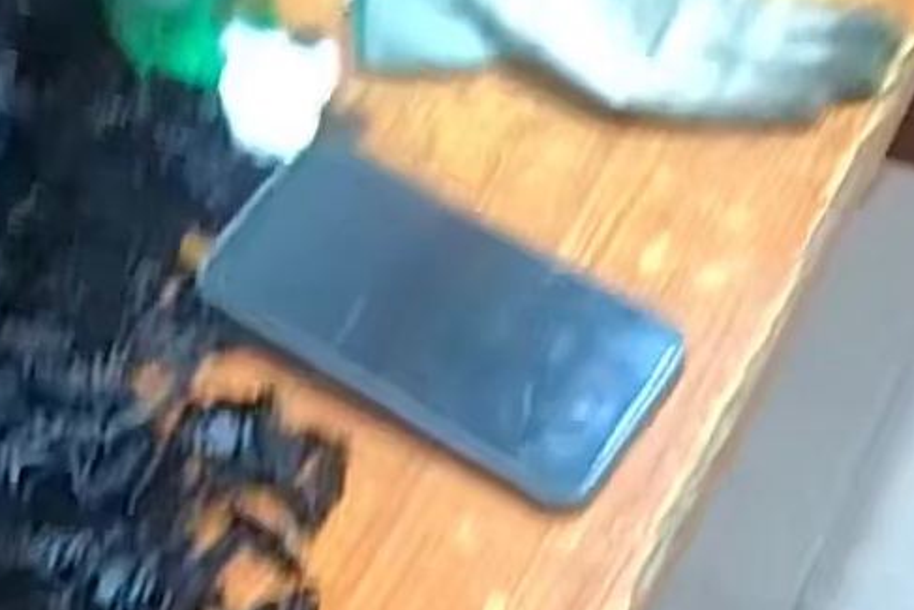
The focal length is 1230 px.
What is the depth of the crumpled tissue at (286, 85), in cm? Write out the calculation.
Opposite edges: (281, 27), (281, 164)
Actual size across the line of sight ≈ 5.2 cm
Size in the image = 164 - 27 = 137 px
Depth = focal length · actual size / size in the image = 1230 · 5.2 / 137 = 46.7 cm
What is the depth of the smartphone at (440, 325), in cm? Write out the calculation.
Opposite edges: (243, 205), (637, 436)
Actual size across the line of sight ≈ 16.1 cm
Size in the image = √((637 - 243)² + (436 - 205)²) = 457 px
Depth = focal length · actual size / size in the image = 1230 · 16.1 / 457 = 43.3 cm
